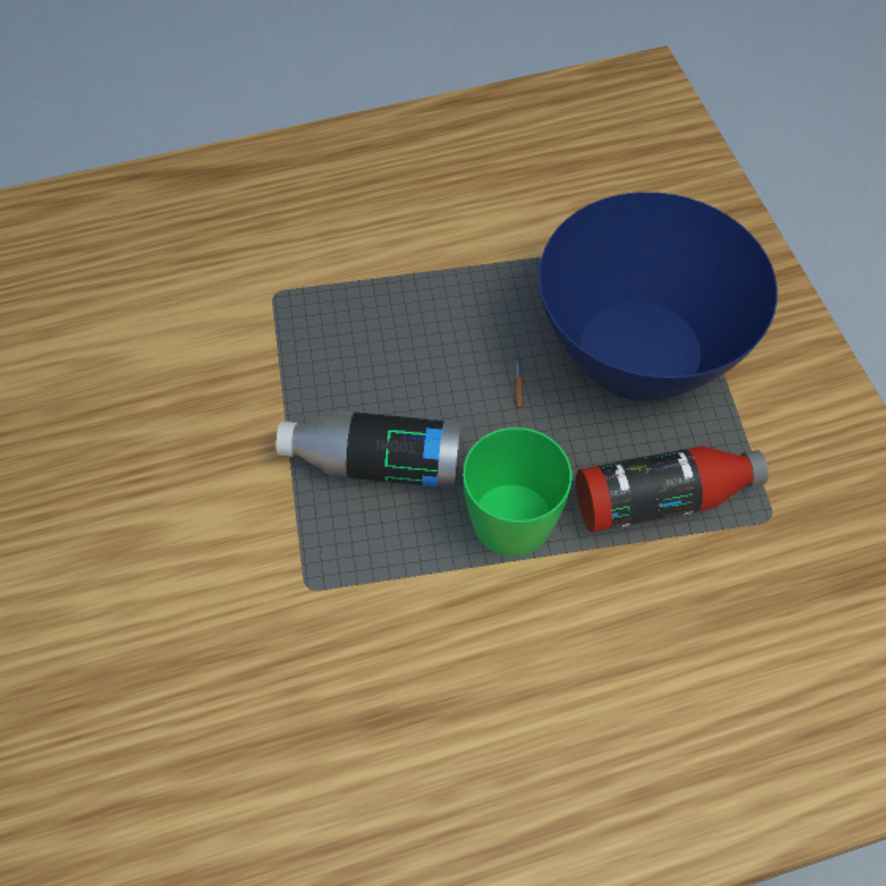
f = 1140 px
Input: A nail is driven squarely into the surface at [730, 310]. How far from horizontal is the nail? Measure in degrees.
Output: 26
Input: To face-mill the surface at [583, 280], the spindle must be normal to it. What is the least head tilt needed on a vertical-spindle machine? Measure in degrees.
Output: 63
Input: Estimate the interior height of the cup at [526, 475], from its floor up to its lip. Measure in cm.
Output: 8
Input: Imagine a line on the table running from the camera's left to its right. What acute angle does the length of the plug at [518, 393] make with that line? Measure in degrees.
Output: 89
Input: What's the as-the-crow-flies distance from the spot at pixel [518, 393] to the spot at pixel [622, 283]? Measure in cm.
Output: 16
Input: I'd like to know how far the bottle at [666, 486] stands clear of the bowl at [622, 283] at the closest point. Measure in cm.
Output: 5
